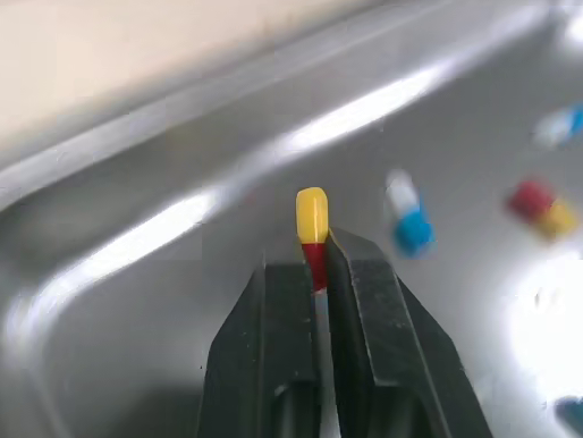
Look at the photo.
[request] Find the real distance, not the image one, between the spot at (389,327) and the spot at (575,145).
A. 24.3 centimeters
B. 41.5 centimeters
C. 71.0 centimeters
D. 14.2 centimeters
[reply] D
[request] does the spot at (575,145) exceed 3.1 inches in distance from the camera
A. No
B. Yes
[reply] B
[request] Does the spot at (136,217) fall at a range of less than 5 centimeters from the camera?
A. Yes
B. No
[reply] B
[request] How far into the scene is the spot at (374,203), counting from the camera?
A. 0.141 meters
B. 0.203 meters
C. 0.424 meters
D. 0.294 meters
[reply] A
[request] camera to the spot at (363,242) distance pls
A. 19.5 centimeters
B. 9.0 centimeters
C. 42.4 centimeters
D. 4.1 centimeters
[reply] B
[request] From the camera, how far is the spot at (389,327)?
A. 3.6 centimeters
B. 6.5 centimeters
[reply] B
